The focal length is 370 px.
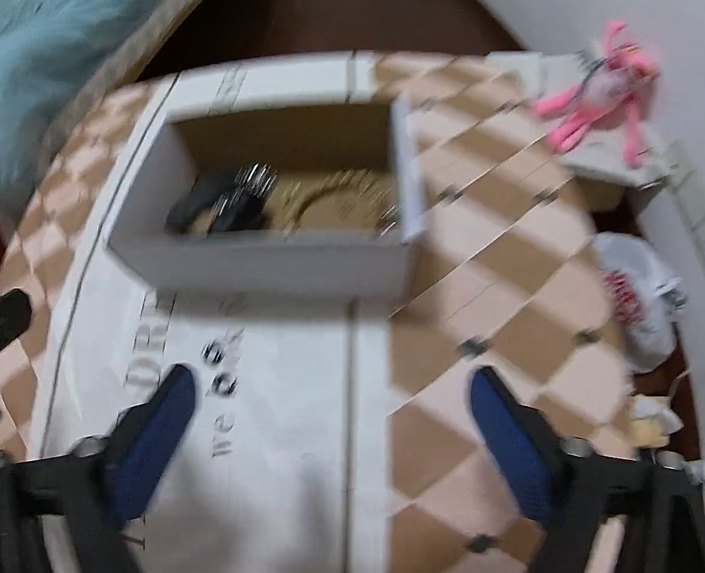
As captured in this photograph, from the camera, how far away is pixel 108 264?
0.857 feet

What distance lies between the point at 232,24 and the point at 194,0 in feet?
2.732

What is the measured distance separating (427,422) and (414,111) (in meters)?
0.275

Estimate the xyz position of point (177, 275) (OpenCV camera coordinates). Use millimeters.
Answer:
(-110, -6, 217)

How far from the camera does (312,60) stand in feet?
1.257

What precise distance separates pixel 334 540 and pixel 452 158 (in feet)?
0.955

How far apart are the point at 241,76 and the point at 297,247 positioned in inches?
12.44

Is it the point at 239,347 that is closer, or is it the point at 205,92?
the point at 239,347

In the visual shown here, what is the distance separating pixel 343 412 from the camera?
0.207 metres

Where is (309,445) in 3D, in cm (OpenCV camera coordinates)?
(-2.3, 9.1, 19.8)

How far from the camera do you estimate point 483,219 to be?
264 millimetres

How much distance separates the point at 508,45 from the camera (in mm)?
1173

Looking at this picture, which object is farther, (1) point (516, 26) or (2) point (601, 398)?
(1) point (516, 26)

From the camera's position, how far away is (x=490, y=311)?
23.0 cm

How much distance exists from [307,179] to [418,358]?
0.162 m

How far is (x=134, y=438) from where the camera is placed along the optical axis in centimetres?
7.1

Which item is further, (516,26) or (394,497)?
(516,26)

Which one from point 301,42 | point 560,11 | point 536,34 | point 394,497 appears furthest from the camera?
point 301,42

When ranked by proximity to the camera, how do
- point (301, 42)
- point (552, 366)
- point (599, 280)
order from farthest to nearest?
1. point (301, 42)
2. point (599, 280)
3. point (552, 366)

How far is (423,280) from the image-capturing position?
9.58 inches

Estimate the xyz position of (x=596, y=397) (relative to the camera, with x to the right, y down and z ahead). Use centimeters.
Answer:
(15.9, 7.3, 19.7)

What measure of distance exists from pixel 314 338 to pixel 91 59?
614 millimetres

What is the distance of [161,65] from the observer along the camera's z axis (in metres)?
1.273
